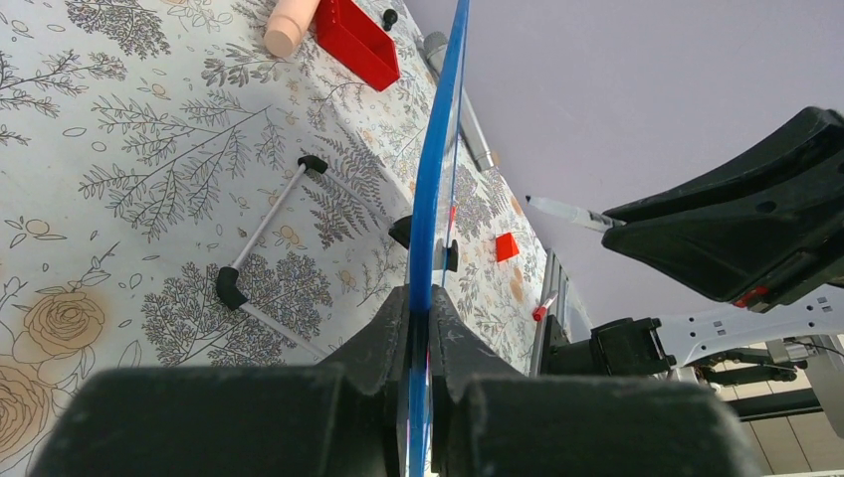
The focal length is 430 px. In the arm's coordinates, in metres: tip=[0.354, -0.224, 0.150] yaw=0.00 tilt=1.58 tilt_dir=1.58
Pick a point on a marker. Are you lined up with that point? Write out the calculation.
Marker: pixel (572, 214)
Spot straight below the gripper: (203, 391)
Gap right in the picture ≈ 0.098 m
Gap up in the picture ≈ 0.094 m
Picture right, in the arm's axes = (cos(yaw), sin(yaw)) = (cos(0.00), sin(0.00)) = (1.000, 0.000)
Picture up, in the arm's axes = (-sin(yaw), cos(yaw)) = (0.000, 1.000)
Move = gap right × picture right + gap up × picture up = 0.098 × (1.000, 0.000) + 0.094 × (0.000, 1.000) = (0.098, 0.094) m
Goal = tip + move = (0.354, -0.224) + (0.098, 0.094) = (0.452, -0.130) m
Length of the move = √(0.098² + 0.094²) = 0.136 m
Lined up (within 0.02 m)? 0.136 ≥ 0.02, so no
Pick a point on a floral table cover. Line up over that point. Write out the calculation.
Floral table cover: pixel (162, 123)
Spot straight below the gripper: (203, 391)
Gap right in the picture ≈ -0.081 m
Gap up in the picture ≈ 0.138 m
Picture right, in the arm's axes = (cos(yaw), sin(yaw)) = (cos(0.00), sin(0.00)) = (1.000, 0.000)
Picture up, in the arm's axes = (-sin(yaw), cos(yaw)) = (0.000, 1.000)
Move = gap right × picture right + gap up × picture up = -0.081 × (1.000, 0.000) + 0.138 × (0.000, 1.000) = (-0.081, 0.138) m
Goal = tip + move = (0.354, -0.224) + (-0.081, 0.138) = (0.273, -0.086) m
Length of the move = √((-0.081)² + 0.138²) = 0.160 m
Lined up before the move (within 0.02 m)? 0.160 ≥ 0.02, so no
